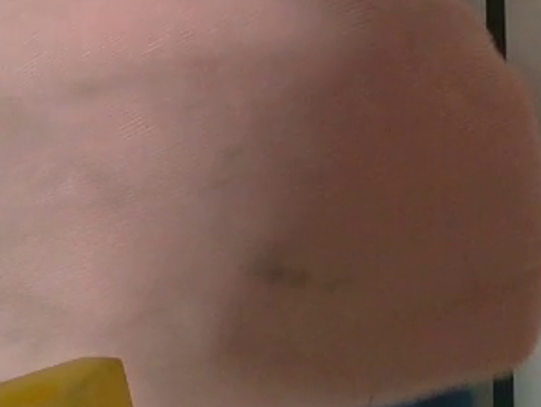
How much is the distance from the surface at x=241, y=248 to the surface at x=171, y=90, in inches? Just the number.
1
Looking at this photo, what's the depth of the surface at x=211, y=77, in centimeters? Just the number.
11
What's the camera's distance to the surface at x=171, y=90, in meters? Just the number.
0.11
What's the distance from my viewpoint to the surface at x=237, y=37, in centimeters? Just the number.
11
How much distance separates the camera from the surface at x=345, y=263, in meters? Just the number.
0.10
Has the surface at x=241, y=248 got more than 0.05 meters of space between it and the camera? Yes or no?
yes
